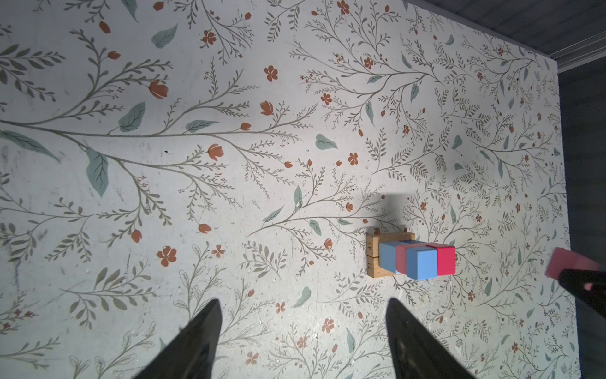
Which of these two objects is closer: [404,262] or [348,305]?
[404,262]

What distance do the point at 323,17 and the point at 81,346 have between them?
16.17 inches

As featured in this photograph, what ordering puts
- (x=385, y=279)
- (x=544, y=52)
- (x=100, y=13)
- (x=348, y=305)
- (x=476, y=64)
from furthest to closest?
(x=544, y=52) > (x=476, y=64) > (x=385, y=279) > (x=348, y=305) > (x=100, y=13)

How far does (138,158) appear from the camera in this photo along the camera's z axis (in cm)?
19.9

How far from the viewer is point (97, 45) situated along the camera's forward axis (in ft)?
0.627

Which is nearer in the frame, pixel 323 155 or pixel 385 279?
pixel 323 155

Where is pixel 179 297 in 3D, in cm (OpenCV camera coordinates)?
(-12.1, 9.8, 20.7)

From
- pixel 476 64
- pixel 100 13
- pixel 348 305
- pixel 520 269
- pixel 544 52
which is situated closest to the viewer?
pixel 100 13

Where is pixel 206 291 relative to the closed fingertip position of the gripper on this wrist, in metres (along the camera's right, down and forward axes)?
(-0.098, 0.046, 0.122)

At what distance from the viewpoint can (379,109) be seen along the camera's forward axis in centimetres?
30.8

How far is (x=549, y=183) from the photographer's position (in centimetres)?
48.0

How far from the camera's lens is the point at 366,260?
29.0 centimetres

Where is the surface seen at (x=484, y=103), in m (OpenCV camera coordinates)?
(0.345, -0.153, 0.404)

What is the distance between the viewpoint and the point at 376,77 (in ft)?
1.013

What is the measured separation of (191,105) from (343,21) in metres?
0.229

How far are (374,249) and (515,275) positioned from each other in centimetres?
36.6

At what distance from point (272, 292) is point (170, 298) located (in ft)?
0.331

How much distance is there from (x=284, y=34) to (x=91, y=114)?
21.2 centimetres

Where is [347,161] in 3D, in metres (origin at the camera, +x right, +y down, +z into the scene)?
(0.059, -0.035, 0.285)

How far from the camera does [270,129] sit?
0.247 m

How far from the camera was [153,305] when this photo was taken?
19.9cm

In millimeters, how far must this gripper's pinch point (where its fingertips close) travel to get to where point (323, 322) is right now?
198

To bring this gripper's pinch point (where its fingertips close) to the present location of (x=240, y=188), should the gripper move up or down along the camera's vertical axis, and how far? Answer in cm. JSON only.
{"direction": "up", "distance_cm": 5.2}

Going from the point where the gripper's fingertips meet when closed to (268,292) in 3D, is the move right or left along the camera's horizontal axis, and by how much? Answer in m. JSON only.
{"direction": "left", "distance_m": 0.038}

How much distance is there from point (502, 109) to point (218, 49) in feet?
1.726

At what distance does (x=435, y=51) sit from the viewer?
35.9cm
